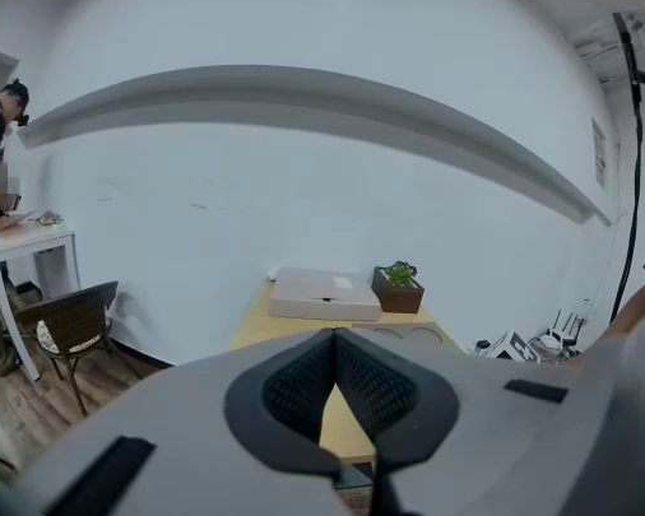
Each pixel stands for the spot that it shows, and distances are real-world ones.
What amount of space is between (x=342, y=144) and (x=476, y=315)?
112.5cm

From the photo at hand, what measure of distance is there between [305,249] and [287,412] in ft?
2.27

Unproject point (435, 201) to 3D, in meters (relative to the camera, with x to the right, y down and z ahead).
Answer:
(0.479, -0.232, 0.719)

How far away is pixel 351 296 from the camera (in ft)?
1.91

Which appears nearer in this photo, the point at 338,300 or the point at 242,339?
the point at 242,339

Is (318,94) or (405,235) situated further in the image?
(405,235)

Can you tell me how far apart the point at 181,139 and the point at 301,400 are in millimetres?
948

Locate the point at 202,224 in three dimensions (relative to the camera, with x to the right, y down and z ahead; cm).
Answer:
(-49.0, -12.6, 71.0)

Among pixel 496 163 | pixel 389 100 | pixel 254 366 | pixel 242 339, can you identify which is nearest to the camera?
pixel 254 366

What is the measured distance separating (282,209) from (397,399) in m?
0.71

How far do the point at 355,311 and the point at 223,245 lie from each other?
1.848ft

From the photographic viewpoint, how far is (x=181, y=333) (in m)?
0.84

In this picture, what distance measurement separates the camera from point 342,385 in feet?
0.34

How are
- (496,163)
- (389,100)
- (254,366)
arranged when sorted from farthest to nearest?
(496,163), (389,100), (254,366)

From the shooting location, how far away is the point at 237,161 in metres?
0.65

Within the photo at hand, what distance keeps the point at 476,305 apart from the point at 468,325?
0.13m

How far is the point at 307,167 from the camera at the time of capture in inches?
26.34

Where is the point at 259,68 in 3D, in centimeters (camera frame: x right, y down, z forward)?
(-21.4, -59.8, 43.4)

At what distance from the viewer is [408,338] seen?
419 millimetres

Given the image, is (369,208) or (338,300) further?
(369,208)

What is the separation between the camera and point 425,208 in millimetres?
726

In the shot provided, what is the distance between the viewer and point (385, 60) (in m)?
0.43

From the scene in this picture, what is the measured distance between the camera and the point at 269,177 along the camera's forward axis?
0.67 metres
